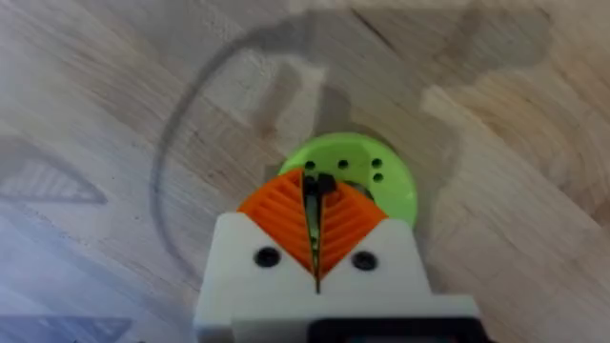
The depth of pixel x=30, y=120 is 0.214 m.
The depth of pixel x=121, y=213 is 0.233 m.
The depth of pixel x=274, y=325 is 0.110 m.
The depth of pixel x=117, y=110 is 0.211 m.
